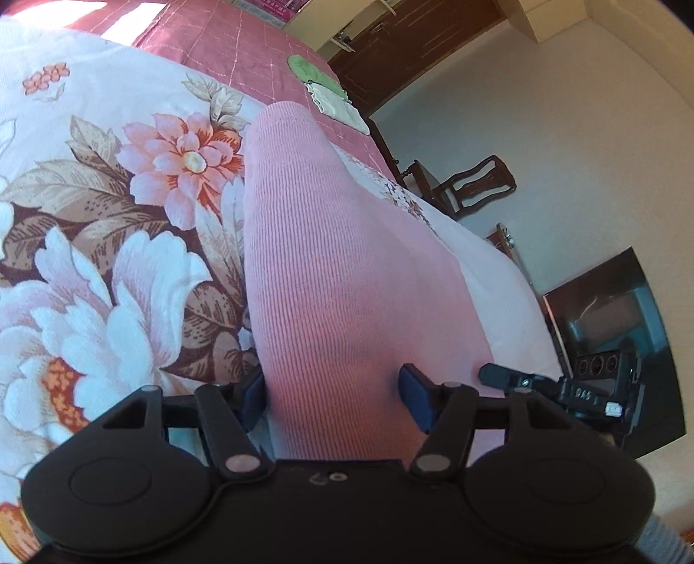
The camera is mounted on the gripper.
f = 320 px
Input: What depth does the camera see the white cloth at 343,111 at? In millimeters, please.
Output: 1116 millimeters
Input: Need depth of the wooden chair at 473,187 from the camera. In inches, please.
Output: 91.5 inches
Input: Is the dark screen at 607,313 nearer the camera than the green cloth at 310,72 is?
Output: Nope
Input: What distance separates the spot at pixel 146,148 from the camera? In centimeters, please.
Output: 13.9 centimeters
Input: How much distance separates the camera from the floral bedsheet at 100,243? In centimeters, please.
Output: 10.6 centimeters
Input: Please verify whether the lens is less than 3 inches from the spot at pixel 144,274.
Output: Nope
